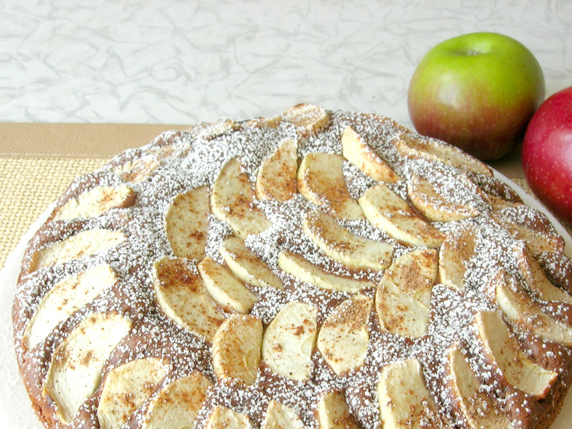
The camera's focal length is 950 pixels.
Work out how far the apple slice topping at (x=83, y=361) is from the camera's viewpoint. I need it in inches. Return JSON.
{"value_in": 14}
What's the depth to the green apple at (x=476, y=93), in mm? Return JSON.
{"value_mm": 477}
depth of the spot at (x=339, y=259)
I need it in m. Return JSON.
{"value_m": 0.39}
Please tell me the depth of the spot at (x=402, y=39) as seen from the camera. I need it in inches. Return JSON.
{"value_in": 24}
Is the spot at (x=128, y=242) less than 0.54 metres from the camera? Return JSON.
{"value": true}
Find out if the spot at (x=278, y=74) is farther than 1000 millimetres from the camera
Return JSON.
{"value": false}
